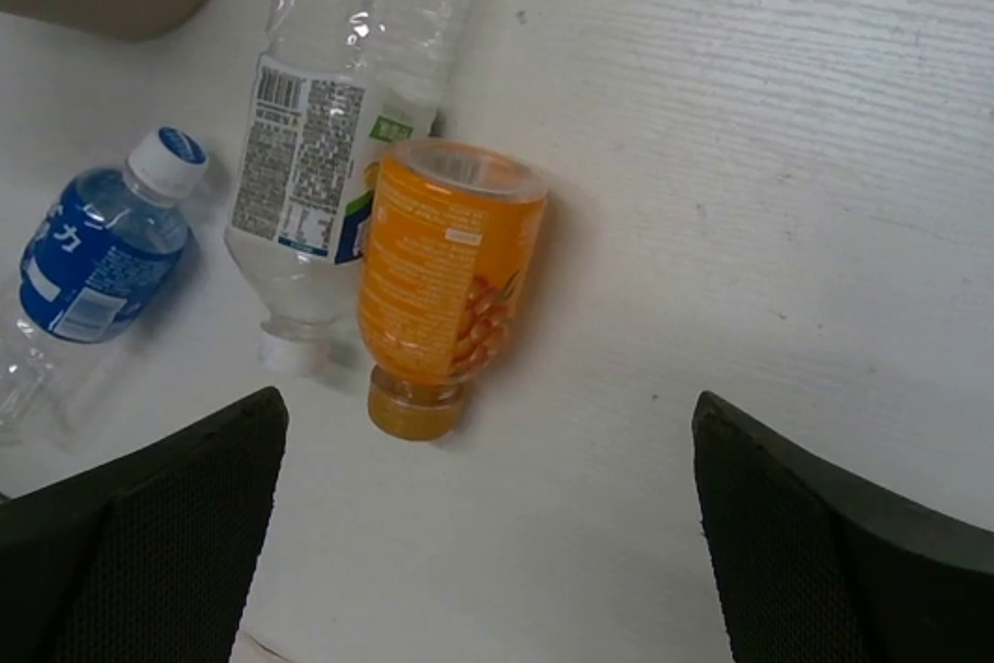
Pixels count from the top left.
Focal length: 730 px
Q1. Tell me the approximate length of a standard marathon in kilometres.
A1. About 42.2 km

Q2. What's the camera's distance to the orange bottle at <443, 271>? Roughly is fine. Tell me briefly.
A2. Roughly 257 millimeters.

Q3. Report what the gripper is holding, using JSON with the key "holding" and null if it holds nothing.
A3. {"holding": null}

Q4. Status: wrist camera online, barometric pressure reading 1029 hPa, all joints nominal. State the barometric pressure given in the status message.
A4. 1029 hPa

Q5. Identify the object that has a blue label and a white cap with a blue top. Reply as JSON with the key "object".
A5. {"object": "bottle"}

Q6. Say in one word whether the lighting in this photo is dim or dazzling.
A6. Dim

